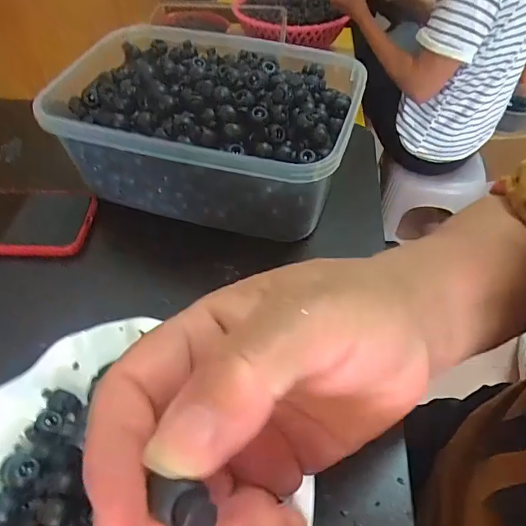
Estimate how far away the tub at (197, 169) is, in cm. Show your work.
Edge pixels: (35, 95), (343, 157)
True size ≈ 27.0 cm
Size in the image = sqrt((343 - 35)^2 + (157 - 95)^2) = 314 px
Focal length ≈ 430 px
Depth = focal length * true size / size in the image = 430 * 27.0 / 314 = 37.0 cm
